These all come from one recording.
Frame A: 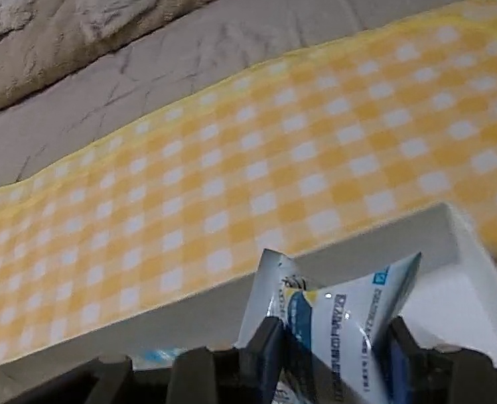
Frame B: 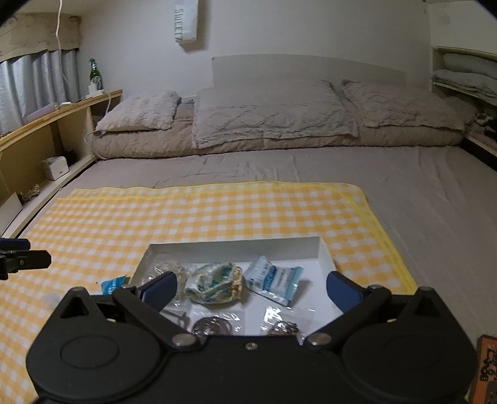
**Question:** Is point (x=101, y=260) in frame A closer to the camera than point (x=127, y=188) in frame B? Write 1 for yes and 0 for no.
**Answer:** 1

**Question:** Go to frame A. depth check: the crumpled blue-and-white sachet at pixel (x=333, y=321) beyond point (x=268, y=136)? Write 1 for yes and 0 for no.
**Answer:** 0

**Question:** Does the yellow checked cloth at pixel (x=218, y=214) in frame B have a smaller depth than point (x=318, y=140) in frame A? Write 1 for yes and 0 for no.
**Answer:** 0

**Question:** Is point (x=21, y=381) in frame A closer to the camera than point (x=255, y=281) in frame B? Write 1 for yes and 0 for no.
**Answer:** 1

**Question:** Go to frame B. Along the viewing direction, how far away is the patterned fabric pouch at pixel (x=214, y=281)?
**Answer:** ~13.4 inches.

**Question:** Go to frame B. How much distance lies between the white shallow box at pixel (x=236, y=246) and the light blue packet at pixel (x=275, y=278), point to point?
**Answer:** ~3.7 inches.

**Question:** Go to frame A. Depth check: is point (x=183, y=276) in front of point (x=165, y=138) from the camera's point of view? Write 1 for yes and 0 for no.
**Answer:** 1

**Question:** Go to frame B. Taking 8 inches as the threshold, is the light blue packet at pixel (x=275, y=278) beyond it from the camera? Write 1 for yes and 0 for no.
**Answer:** 1

